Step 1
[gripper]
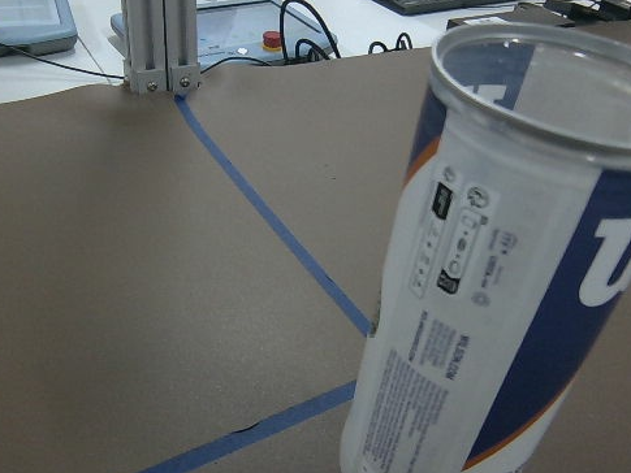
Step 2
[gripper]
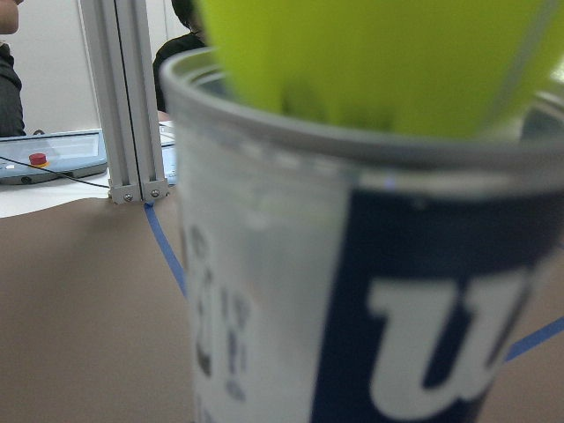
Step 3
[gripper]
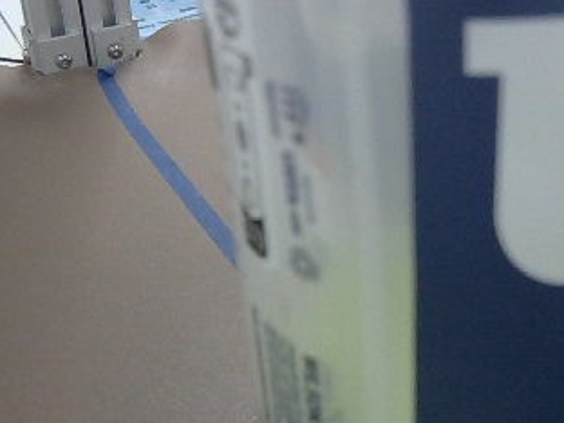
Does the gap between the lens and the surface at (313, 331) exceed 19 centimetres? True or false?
false
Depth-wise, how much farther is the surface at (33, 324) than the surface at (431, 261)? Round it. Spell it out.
twenty-four centimetres
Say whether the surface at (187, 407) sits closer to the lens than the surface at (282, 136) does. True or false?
false
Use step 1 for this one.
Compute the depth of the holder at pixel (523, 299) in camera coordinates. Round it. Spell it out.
sixteen centimetres
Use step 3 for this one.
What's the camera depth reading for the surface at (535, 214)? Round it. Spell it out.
ten centimetres
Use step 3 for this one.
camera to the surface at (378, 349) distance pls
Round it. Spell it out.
eleven centimetres
